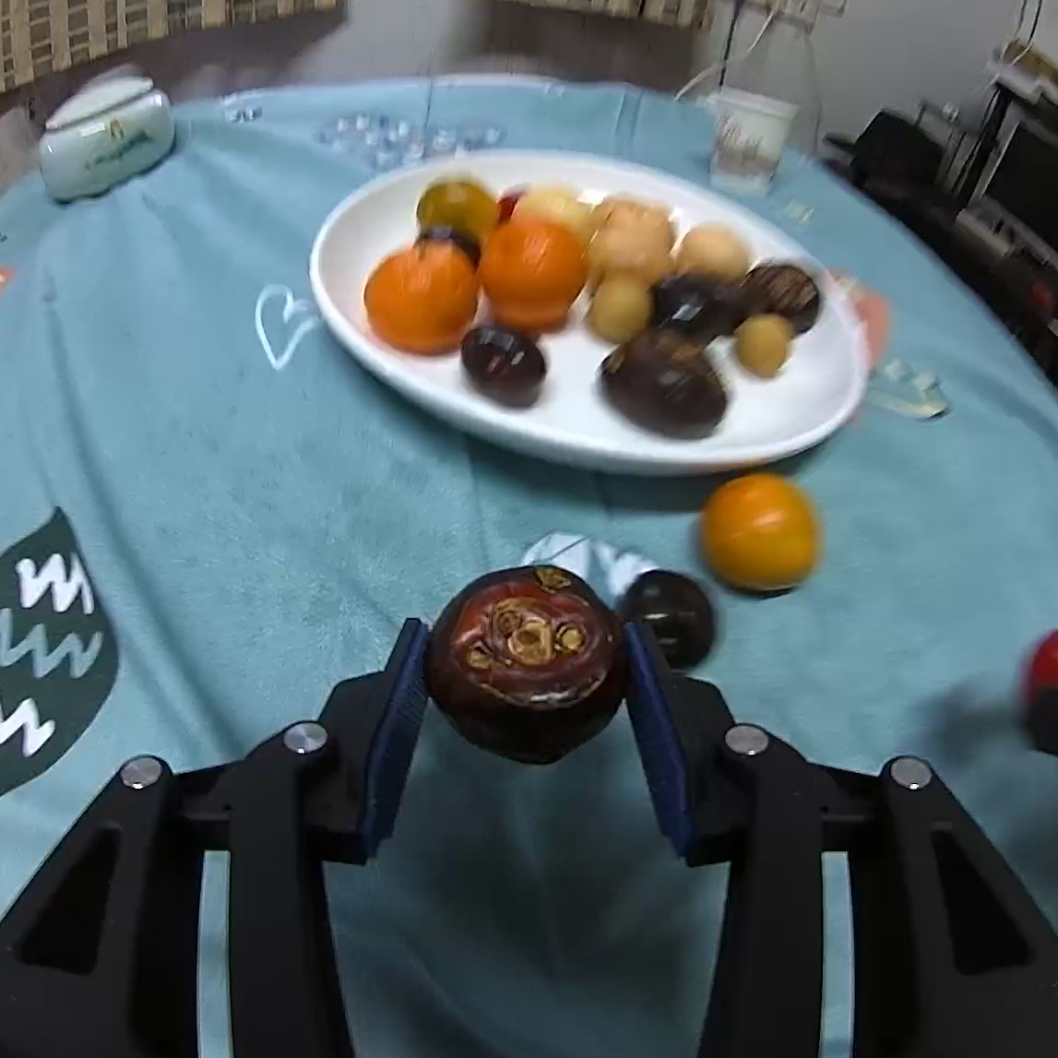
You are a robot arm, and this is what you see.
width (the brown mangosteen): 40 mm
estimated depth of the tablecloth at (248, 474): 180 mm
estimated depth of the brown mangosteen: 101 mm
